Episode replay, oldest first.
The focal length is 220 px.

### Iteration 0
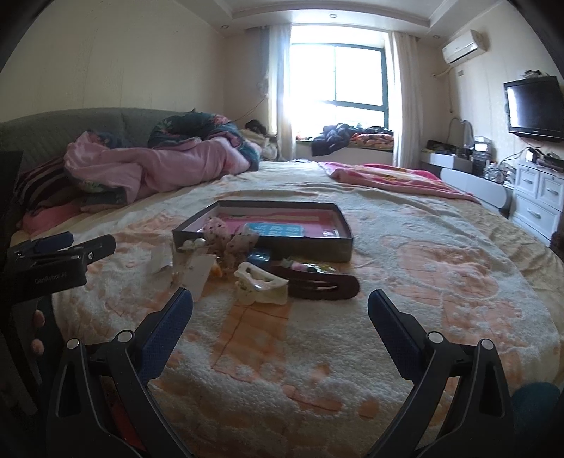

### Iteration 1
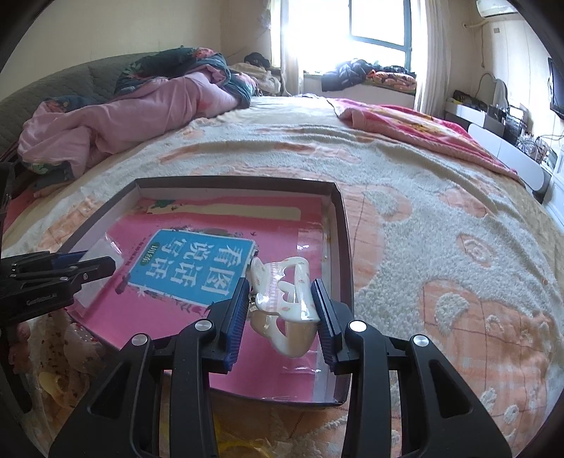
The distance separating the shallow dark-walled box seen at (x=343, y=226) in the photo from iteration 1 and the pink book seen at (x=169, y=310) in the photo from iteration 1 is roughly 166 mm.

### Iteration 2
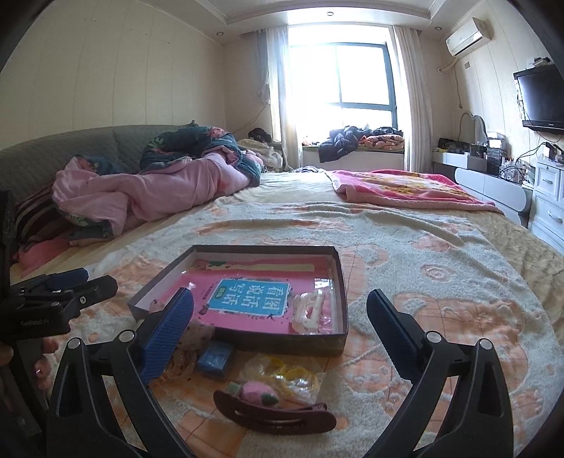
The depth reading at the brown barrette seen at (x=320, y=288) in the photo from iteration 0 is 232 mm.
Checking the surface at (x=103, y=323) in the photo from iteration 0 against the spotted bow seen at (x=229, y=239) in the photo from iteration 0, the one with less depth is the surface at (x=103, y=323) in the photo from iteration 0.
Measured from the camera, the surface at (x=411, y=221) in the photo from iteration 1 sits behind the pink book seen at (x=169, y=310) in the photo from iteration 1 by 92 mm.
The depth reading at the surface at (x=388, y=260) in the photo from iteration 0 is 326 mm.
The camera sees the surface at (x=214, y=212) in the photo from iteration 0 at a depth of 525 mm.
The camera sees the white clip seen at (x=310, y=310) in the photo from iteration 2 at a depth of 252 mm.
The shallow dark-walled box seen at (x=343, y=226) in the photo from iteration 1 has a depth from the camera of 184 mm.
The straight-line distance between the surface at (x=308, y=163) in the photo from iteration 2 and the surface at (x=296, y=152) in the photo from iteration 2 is 261 mm.
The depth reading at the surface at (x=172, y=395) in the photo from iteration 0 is 122 mm.
